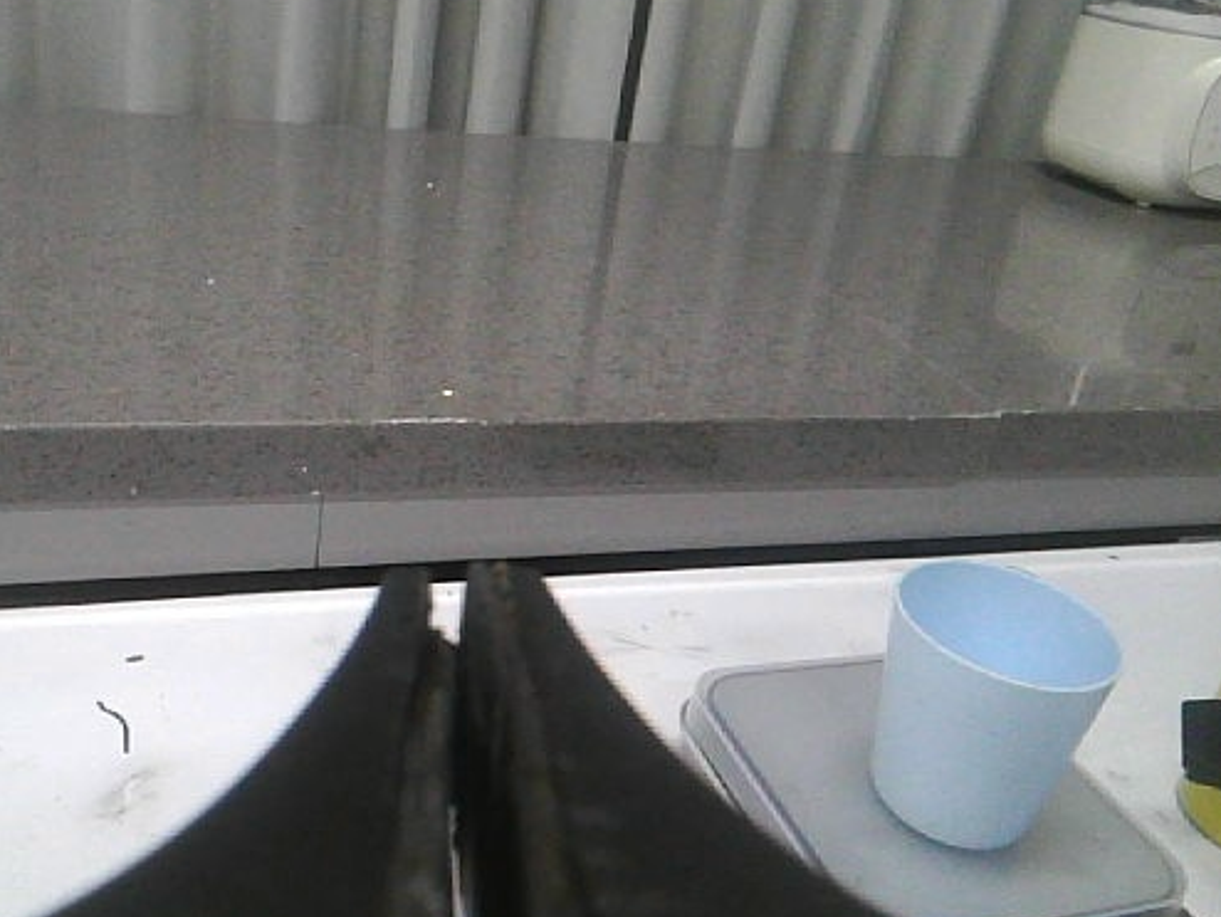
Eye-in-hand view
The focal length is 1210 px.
- If someone looked at this image through the back of the sheet, on which side of the cup @ (x=987, y=737) would they see the yellow bottle @ (x=1217, y=811), right or left?
- Left.
- Which way does the cup @ (x=987, y=737) slide in the picture if it's pulled toward the yellow bottle @ (x=1217, y=811), left or right?
- Right.
